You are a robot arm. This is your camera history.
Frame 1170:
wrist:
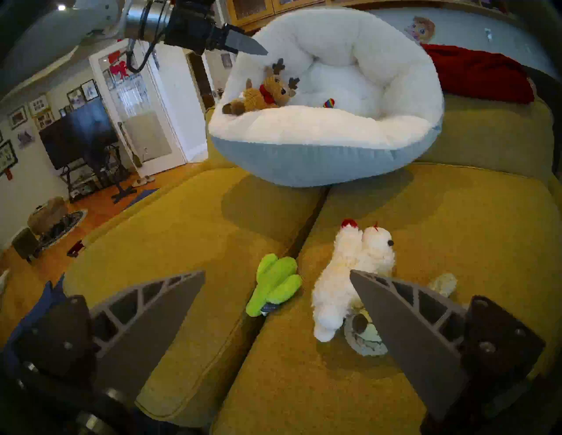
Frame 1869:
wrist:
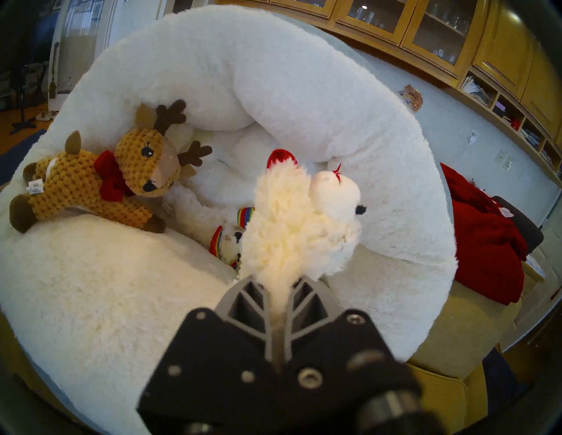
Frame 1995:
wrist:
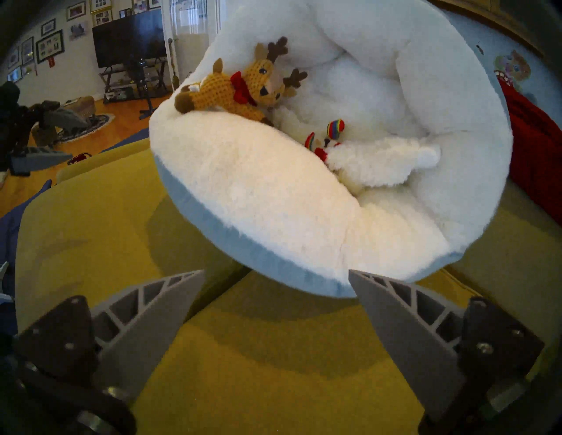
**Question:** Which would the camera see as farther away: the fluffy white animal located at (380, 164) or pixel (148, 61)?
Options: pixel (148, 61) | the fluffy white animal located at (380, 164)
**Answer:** pixel (148, 61)

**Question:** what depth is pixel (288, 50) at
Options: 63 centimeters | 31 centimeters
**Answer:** 31 centimeters

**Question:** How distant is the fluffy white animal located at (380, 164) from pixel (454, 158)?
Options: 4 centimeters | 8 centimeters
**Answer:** 8 centimeters

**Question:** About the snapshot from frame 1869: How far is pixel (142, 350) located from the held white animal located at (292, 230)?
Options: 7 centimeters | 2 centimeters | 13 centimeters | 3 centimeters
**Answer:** 13 centimeters

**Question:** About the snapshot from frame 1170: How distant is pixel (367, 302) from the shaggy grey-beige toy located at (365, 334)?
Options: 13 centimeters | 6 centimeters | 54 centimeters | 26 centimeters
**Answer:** 13 centimeters

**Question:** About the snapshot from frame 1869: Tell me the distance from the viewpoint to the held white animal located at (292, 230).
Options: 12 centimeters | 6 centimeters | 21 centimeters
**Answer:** 12 centimeters

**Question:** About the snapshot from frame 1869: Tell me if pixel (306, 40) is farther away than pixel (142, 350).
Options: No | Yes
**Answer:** Yes

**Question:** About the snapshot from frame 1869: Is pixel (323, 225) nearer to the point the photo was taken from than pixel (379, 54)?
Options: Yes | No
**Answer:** Yes

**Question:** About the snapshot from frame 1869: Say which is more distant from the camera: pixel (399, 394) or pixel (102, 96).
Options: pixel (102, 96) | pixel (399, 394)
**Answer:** pixel (102, 96)

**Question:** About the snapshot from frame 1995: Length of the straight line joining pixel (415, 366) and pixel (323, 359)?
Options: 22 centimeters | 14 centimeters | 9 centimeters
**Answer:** 22 centimeters

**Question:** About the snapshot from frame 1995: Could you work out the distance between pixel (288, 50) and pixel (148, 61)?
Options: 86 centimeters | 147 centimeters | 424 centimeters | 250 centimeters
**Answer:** 424 centimeters

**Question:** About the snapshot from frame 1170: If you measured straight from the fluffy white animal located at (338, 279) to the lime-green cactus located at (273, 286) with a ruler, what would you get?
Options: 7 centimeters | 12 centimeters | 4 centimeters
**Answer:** 12 centimeters

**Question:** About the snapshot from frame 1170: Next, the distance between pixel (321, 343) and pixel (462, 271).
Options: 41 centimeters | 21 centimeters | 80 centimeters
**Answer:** 21 centimeters

